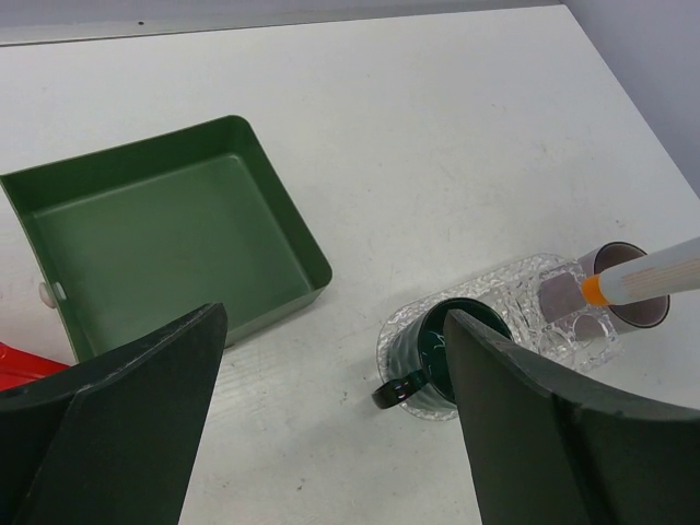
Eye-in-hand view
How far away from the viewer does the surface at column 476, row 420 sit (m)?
0.112
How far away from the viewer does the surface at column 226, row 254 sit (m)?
0.403
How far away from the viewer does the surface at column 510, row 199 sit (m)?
0.529
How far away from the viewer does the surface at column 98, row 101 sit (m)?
0.423
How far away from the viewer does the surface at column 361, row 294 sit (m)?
0.428
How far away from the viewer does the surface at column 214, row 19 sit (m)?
0.503
